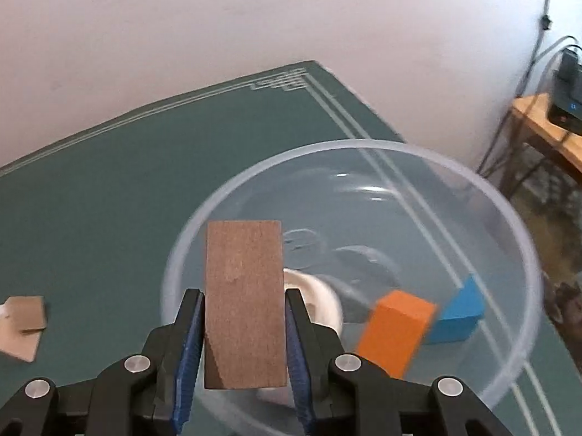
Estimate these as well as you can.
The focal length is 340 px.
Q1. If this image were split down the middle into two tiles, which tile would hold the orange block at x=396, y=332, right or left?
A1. Right

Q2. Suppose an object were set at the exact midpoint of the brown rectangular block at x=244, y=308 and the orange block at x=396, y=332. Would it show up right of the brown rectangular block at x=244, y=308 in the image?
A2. Yes

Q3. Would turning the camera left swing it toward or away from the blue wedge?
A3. Away from

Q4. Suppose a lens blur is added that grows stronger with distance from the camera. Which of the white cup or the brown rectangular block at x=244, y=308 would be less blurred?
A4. The brown rectangular block

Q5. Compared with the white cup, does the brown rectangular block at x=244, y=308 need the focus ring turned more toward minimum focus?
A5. Yes

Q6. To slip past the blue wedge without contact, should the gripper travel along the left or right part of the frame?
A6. Left

